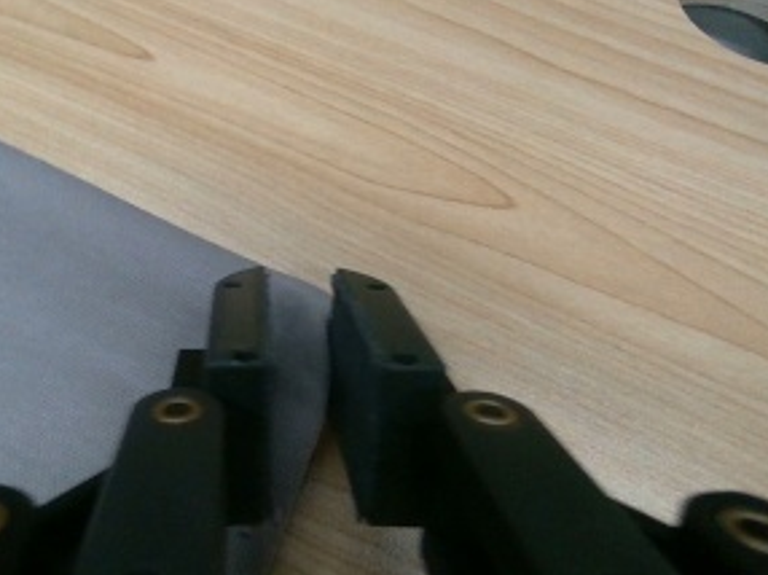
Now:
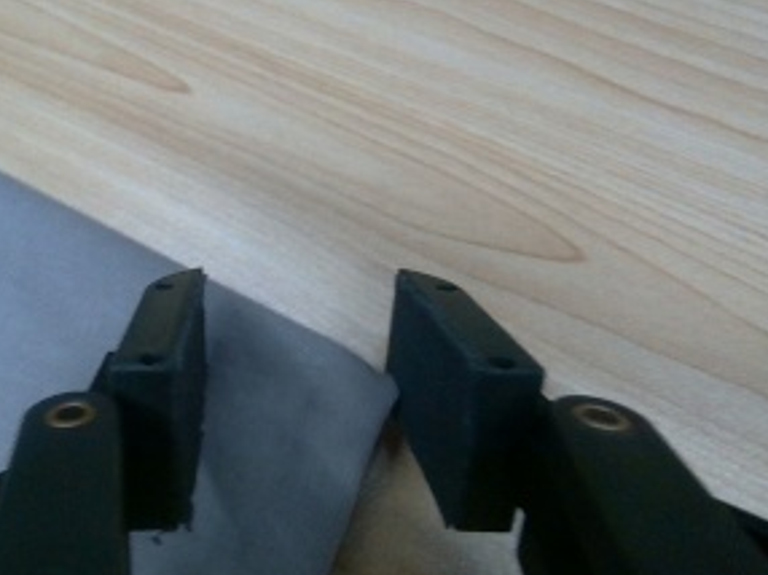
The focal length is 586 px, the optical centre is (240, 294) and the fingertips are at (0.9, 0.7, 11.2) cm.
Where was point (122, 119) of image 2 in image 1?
[86, 83]
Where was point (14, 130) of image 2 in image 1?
out of view
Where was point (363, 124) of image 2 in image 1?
[316, 90]
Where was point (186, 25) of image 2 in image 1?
out of view
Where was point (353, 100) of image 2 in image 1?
[307, 69]
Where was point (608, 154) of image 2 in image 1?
[533, 117]
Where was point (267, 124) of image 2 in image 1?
[227, 89]
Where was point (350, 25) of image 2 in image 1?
[302, 2]
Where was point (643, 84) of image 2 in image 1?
[561, 59]
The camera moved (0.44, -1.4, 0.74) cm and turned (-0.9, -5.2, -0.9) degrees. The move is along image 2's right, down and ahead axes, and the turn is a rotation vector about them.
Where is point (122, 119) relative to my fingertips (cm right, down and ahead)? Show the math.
In image 1: (86, 83)
Lens distortion: small
With the camera's turn undone = (86, 83) rotated by (0.9, 5.2, 0.9) degrees = (144, 75)
Shift in y = 75 - 119 = -44 px
Pixels from centre = 75 - 294 = -219 px
Depth = (focal length · move down - pixels from centre · move ahead) / shift = (586 · (-1.4) - (-219) · 0.74) / (-44) = (-820.4 - (-162.06)) / (-44) = -658.34 / (-44) = 15.0 cm
Right of the camera = (x - centre x) · depth / focal length = (122 - 240) · 15.0 / 586 = -3.0 cm
Down from the camera = (y - centre y) · depth / focal length = (119 - 294) · 15.0 / 586 = -4.5 cm
From the fingertips = (right, down, depth) - fingertips = (-3.0, -4.5, 15.0) - (0.9, 0.7, 11.2) = (-3.9, -5.2, 3.8) cm
Between the fingers? no
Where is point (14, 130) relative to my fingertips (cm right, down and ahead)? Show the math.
In image 1: out of view, so can't triangulate
Depth ≈ 14.6 cm
Right of the camera = (x - centre x) · depth / focal length = (14 - 240) · 14.6 / 586 = -5.6 cm
Down from the camera = (y - centre y) · depth / focal length = (130 - 294) · 14.6 / 586 = -4.1 cm
From the fingertips = (right, down, depth) - fingertips = (-5.6, -4.1, 14.6) - (0.9, 0.7, 11.2) = (-6.5, -4.8, 3.4) cm
Between the fingers? no
